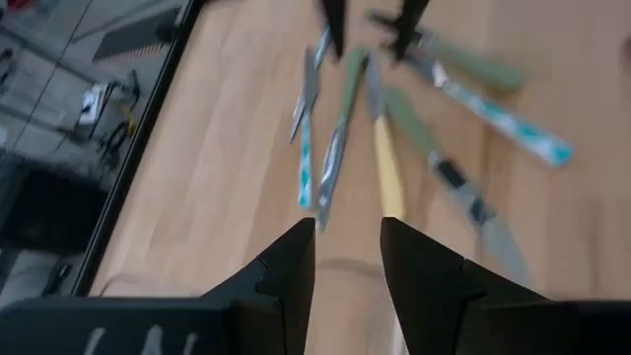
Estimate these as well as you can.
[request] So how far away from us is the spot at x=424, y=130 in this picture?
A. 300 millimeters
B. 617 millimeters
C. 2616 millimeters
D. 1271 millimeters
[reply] A
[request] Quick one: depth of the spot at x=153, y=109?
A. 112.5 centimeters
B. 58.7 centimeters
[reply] B
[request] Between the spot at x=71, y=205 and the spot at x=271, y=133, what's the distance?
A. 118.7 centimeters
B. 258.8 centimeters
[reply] B
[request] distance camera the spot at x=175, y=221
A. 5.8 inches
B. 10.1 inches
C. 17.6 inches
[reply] C
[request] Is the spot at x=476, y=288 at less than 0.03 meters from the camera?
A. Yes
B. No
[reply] B
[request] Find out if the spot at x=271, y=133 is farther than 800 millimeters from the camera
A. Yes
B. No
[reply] B
